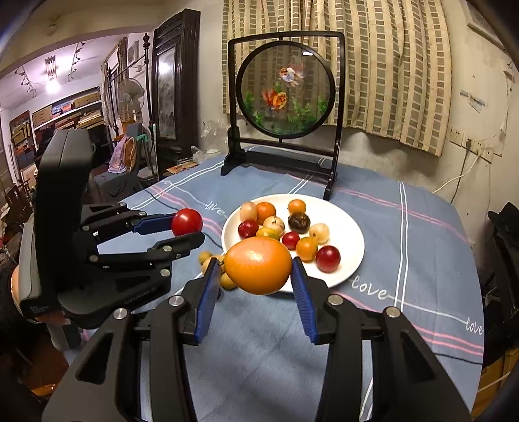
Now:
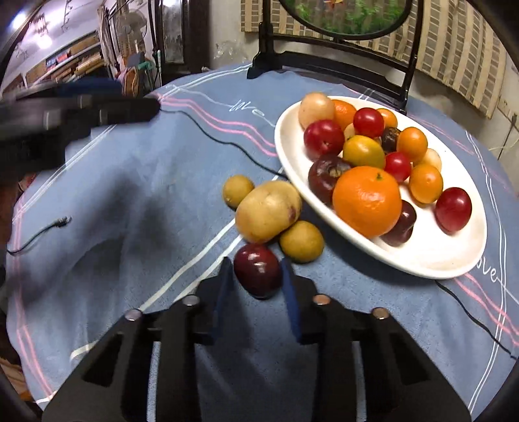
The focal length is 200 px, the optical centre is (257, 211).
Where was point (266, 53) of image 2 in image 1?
[234, 153]
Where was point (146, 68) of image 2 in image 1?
[143, 140]
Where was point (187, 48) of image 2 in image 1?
[178, 127]
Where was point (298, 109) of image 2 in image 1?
[239, 212]
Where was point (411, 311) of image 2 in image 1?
[286, 312]
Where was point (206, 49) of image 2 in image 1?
[194, 128]
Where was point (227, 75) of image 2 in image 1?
[207, 173]
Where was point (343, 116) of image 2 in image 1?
[263, 213]
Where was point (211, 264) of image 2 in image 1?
hidden
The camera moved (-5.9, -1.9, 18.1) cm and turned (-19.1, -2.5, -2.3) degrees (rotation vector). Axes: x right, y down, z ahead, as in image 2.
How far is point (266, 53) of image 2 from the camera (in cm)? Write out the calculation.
In image 1: (234, 153)
Lens distortion: too large to triangulate
Depth by eye ~ 37.5 cm
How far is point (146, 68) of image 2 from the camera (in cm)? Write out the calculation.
In image 1: (143, 140)
Lens distortion: too large to triangulate
Depth by eye ~ 119.8 cm
